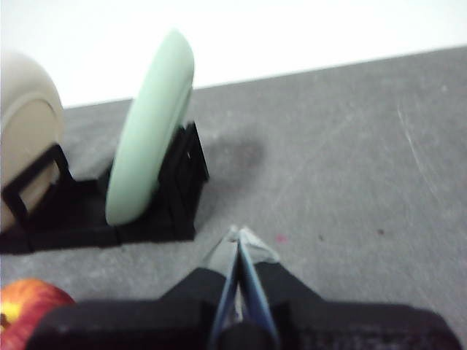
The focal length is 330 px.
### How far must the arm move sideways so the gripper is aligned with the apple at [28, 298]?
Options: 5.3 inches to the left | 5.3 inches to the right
5.3 inches to the left

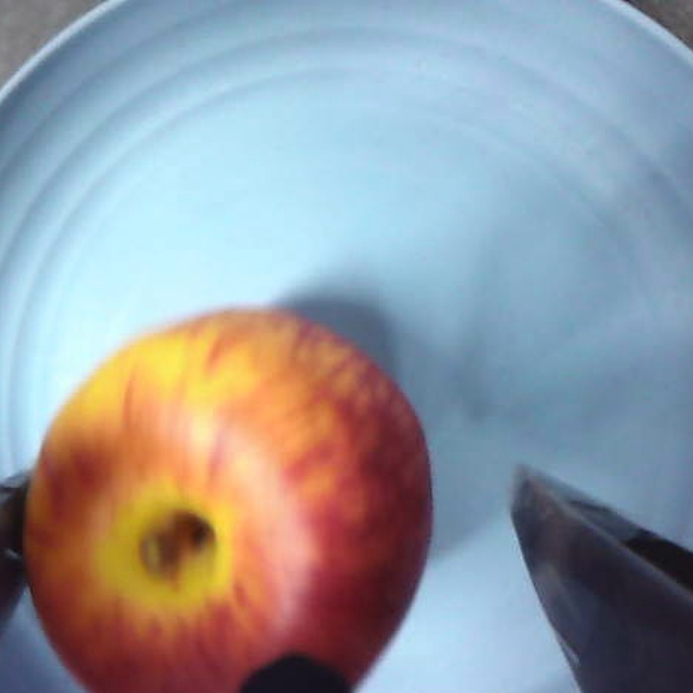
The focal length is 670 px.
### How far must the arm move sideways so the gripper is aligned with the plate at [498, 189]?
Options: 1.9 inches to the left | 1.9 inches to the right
1.9 inches to the right

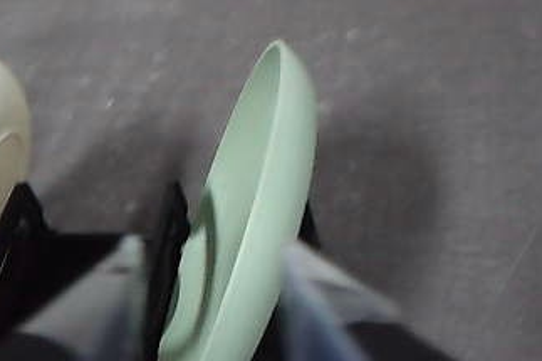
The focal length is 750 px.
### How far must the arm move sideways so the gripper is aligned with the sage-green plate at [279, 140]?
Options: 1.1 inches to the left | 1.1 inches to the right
1.1 inches to the right

